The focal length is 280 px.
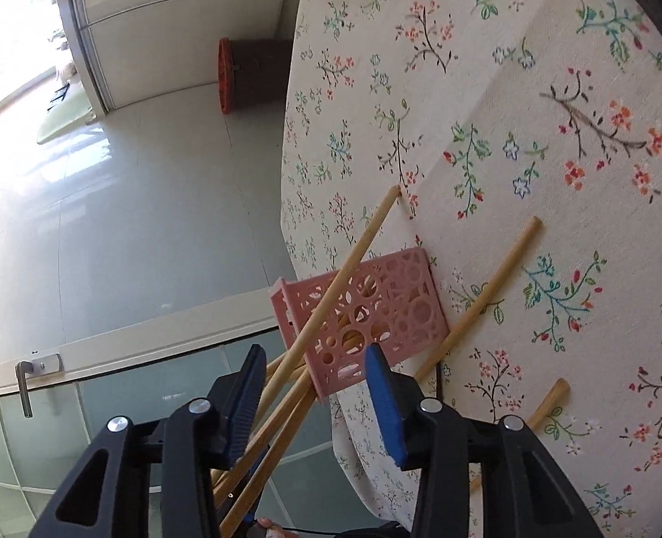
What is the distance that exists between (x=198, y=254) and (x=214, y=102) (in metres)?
0.571

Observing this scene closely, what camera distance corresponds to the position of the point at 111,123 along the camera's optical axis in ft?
2.208

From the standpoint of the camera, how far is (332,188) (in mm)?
296

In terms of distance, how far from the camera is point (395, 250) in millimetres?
226

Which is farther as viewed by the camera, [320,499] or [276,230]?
[276,230]

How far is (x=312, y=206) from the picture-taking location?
365mm

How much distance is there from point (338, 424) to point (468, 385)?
0.374 m

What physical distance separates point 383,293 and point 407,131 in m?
0.109

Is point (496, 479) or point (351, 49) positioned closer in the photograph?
point (496, 479)

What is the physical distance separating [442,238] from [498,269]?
4.6 cm

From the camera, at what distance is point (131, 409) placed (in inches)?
16.27

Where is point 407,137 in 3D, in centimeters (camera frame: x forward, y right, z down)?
(17.3, 5.2, -8.9)

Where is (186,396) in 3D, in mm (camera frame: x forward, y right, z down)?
(458, -277, 244)

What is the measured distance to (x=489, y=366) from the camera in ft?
0.497

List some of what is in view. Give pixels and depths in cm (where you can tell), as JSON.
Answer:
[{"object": "chopsticks", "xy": [339, 285], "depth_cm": 15.4}, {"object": "handle", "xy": [26, 387]}]

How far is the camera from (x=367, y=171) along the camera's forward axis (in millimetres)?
229

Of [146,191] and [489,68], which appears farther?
[146,191]

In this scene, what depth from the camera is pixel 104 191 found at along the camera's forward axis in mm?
611
